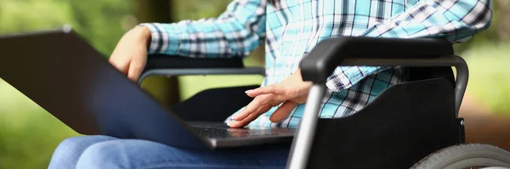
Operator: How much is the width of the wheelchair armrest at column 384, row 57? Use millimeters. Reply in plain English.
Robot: The physical width of the wheelchair armrest at column 384, row 57 comes out to 50mm.
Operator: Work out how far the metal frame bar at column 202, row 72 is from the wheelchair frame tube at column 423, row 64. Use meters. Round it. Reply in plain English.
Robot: Measured point to point, the metal frame bar at column 202, row 72 and the wheelchair frame tube at column 423, row 64 are 0.79m apart.
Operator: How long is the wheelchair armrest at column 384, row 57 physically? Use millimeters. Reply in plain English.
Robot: The object referred to as the wheelchair armrest at column 384, row 57 is roughly 289mm long.
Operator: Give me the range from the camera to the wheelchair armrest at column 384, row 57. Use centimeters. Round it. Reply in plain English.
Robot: The wheelchair armrest at column 384, row 57 sits 167cm from the camera.
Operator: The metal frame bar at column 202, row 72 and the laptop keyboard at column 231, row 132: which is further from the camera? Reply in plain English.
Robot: Comparing the laptop keyboard at column 231, row 132 and the metal frame bar at column 202, row 72, the more distant object is the metal frame bar.
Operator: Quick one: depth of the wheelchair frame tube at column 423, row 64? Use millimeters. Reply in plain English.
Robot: The wheelchair frame tube at column 423, row 64 is at a depth of 1760mm.
